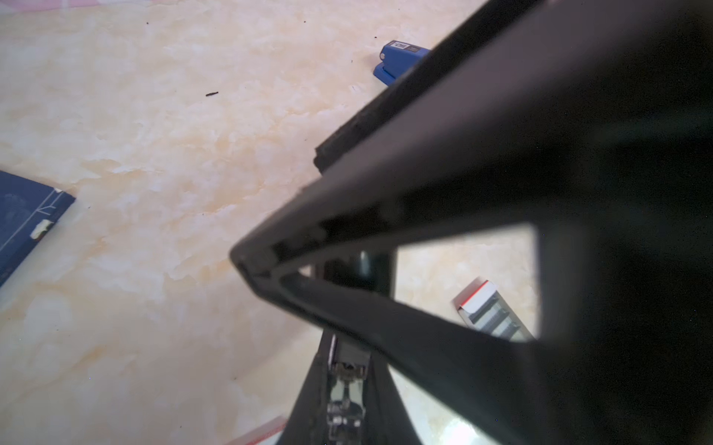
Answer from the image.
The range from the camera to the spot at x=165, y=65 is 11 inches.
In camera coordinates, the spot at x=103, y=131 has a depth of 9 inches.
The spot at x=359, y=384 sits 3 inches from the camera.
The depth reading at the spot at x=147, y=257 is 8 inches.
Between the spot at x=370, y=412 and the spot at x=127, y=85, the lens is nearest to the spot at x=370, y=412.
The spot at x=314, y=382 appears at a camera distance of 3 inches.
